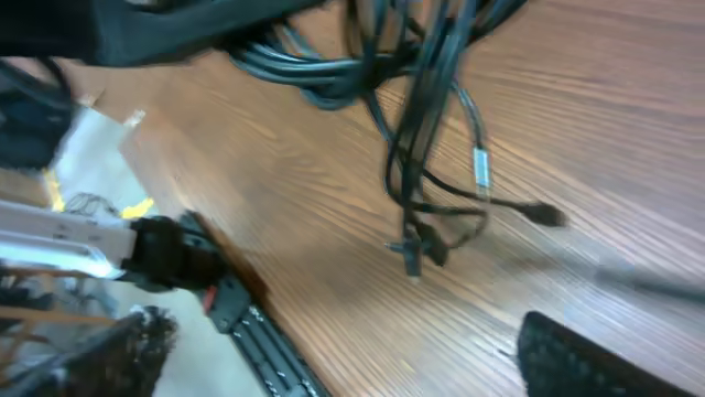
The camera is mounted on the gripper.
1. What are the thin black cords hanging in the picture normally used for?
They are normally used to carry power or signals between devices.
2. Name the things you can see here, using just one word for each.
Cables, connectors, tabletop, rail, floor
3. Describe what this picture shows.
A bundle of dark cables hangs over a brown wood-grain surface, with blurry dark equipment around the edges and a pale floor beyond.
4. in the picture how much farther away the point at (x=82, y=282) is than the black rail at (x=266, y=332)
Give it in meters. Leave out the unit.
1.741
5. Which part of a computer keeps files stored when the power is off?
The storage drive
